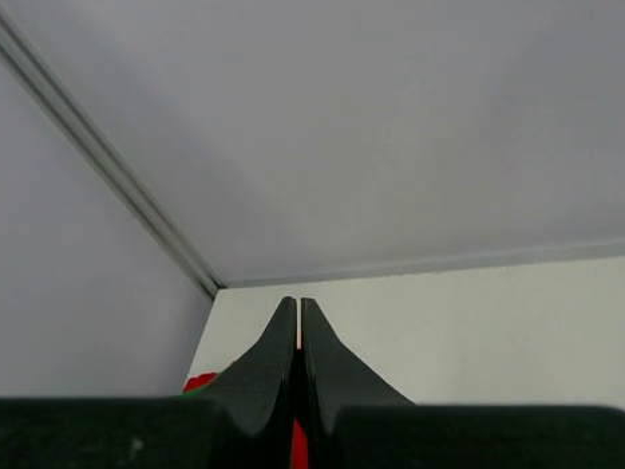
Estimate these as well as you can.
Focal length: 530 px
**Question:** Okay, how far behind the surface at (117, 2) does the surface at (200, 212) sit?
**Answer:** Around 22.7 centimetres.

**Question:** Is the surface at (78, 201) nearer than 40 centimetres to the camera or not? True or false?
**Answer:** False.

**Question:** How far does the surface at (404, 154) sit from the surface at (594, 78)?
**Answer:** Around 20.9 centimetres.

